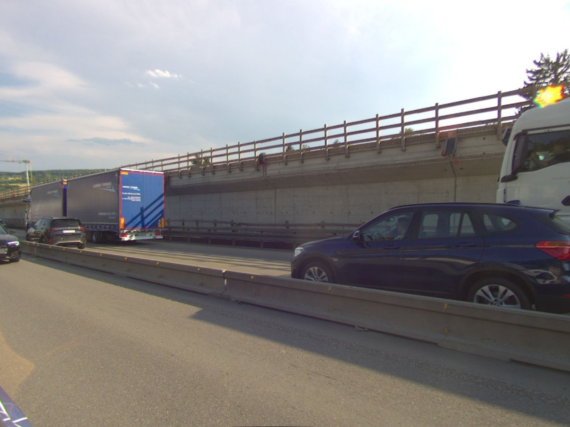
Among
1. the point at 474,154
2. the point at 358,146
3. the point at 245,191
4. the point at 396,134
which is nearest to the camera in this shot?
the point at 474,154

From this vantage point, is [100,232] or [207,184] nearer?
[100,232]

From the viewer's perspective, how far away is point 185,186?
25475 mm

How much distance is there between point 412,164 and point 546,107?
8.14 metres

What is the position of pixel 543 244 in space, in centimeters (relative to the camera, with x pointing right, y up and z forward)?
(295, -34, 416)

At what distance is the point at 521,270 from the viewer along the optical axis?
4312 millimetres

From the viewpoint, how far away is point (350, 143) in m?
16.7

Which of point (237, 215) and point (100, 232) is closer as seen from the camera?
point (100, 232)

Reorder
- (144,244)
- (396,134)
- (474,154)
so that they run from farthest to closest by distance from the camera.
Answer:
(144,244) > (396,134) > (474,154)

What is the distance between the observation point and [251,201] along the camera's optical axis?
22.6 m

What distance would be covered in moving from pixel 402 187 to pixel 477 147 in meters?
3.62

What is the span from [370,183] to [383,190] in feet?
2.42

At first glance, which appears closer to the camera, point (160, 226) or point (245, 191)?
point (160, 226)

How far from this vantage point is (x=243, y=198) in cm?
2307

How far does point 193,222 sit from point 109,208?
6367 millimetres

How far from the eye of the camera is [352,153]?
16.8 meters

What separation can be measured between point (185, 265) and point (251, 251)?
15.6ft

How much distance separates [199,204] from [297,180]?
9873mm

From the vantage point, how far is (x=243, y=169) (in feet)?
70.5

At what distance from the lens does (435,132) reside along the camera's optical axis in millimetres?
14309

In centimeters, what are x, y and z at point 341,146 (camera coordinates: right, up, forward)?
(270, 311, 1703)

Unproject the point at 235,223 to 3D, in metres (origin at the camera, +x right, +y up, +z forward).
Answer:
(-3.33, -0.63, 23.61)

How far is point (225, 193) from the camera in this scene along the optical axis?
24.1 m
